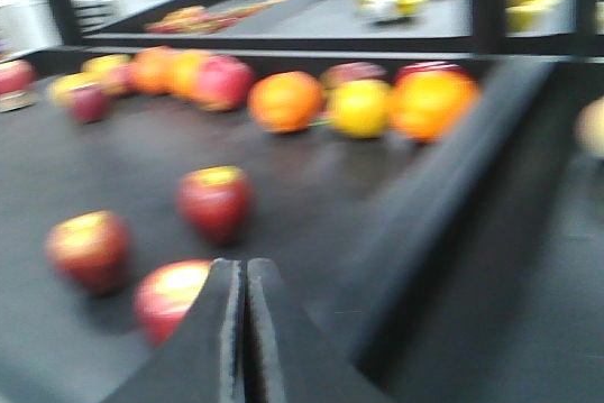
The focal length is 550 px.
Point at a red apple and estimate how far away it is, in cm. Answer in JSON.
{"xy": [89, 246], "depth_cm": 52.8}
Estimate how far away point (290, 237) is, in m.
0.602
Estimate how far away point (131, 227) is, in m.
0.681
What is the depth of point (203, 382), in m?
0.072
